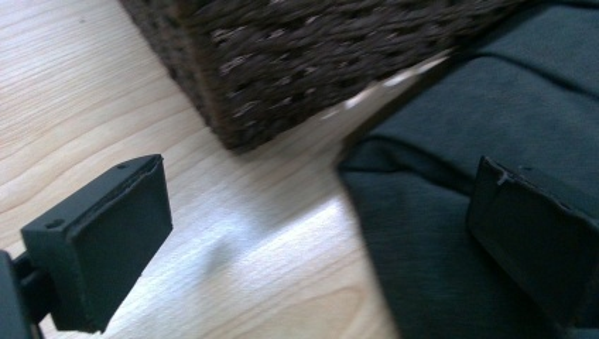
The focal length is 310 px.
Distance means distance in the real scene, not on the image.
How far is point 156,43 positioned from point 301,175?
0.303 ft

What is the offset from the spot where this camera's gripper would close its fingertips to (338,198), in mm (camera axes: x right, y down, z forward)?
(7, 11, 25)

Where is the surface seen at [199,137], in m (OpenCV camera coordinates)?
(-0.048, -0.016, 0.148)

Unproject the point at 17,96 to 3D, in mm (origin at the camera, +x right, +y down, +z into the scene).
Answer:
(-145, -38, 156)

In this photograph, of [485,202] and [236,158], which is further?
[236,158]

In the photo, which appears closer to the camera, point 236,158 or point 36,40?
point 236,158

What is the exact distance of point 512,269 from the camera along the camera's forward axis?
74mm

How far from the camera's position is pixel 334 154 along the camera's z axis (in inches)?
5.75

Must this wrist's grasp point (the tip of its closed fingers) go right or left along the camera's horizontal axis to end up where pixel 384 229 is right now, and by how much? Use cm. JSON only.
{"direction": "right", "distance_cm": 2.4}

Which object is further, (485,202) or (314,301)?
(314,301)

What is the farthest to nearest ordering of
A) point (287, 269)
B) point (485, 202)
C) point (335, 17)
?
point (287, 269)
point (335, 17)
point (485, 202)

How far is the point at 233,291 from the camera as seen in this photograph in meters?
0.119

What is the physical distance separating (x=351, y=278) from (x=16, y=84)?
0.195 metres

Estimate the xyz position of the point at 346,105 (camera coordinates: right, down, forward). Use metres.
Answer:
(0.024, -0.033, 0.158)

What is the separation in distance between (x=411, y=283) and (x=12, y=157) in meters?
0.183

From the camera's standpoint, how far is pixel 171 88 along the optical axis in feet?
0.528

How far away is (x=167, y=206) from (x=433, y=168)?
0.280ft

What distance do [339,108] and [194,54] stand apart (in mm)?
86

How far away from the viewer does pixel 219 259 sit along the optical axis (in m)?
0.124

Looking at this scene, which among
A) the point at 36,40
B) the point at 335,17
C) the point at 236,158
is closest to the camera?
the point at 335,17

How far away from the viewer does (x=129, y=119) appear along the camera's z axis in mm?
152

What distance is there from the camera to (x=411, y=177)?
11.1cm

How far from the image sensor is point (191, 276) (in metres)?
0.121

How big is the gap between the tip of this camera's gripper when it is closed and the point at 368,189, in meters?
0.026

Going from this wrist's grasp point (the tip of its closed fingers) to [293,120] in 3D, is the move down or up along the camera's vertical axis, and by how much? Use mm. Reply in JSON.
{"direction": "up", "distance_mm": 25}

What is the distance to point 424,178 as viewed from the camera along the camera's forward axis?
107 millimetres

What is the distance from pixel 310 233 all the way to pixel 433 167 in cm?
5.6
